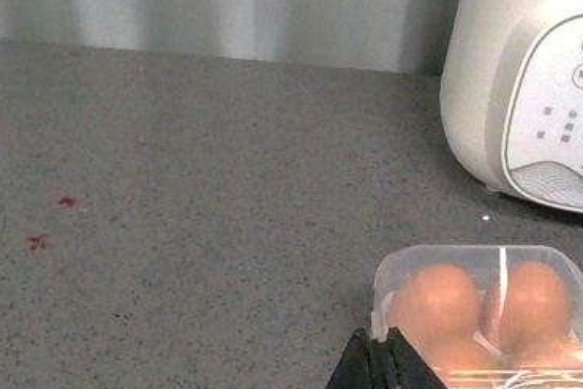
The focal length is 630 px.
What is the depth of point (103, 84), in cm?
60.5
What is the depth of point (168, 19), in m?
0.655
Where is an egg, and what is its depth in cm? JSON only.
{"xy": [435, 305], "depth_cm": 28.3}
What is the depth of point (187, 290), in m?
0.358
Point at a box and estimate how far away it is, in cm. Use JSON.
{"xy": [561, 375], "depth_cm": 24.0}
